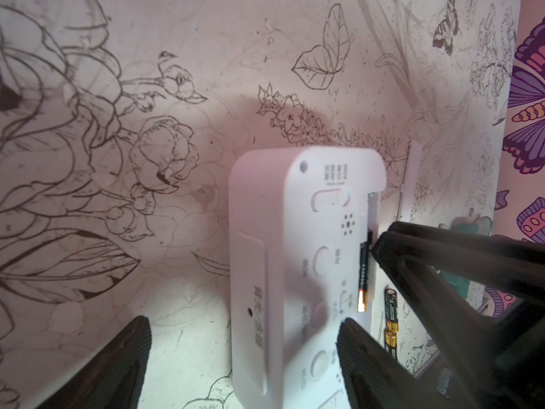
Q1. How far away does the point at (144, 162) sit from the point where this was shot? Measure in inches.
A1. 3.6 inches from the camera.

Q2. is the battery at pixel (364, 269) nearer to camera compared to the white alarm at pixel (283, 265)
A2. No

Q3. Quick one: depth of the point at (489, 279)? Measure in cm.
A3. Close to 10.3 centimeters.

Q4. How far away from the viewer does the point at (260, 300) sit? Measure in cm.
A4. 9.7 centimeters, roughly.

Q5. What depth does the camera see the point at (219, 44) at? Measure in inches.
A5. The point at (219, 44) sits about 4.3 inches away.

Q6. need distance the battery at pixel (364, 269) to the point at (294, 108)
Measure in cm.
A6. Estimated: 9.7 centimeters.

